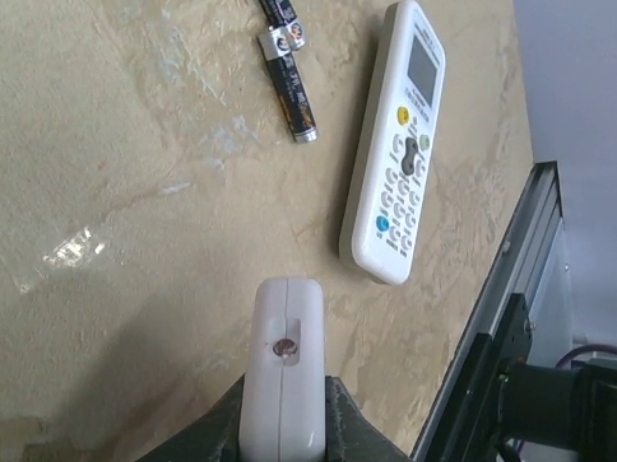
Gripper aimed at the remote at (380, 227), within 2 in? Answer yes or no. -> yes
Depth estimate for the dark battery at (281, 65), please. -> Maybe 7.2 in.
how much left or right till im lined up with the dark battery at (281, 65) -> I'd say 0.2 in left.
gripper pushed 2 in where it points... still short of the remote at (380, 227)? Answer yes or no. -> yes
